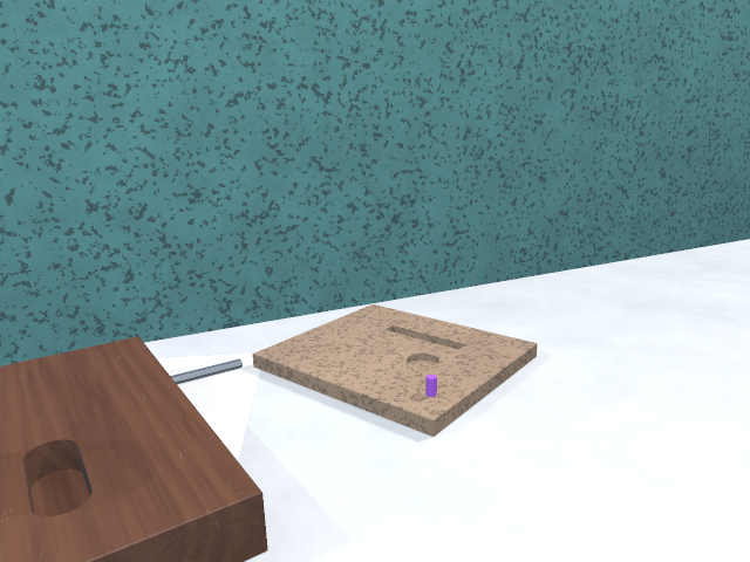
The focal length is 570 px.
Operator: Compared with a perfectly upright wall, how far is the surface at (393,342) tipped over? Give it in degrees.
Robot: 90
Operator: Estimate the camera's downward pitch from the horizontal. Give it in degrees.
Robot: 16
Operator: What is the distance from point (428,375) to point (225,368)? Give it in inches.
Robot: 5.5
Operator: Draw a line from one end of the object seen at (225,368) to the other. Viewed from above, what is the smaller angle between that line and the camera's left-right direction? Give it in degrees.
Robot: 33
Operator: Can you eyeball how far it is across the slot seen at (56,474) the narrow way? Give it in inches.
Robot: 0.8
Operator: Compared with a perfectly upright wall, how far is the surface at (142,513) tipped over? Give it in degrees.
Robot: 90
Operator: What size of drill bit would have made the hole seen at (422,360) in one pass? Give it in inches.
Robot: 0.8
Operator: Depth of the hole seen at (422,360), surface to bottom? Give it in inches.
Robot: 0.2
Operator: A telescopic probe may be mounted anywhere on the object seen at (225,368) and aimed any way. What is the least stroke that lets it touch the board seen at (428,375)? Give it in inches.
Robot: 0.3
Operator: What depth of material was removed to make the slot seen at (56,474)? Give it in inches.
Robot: 0.6
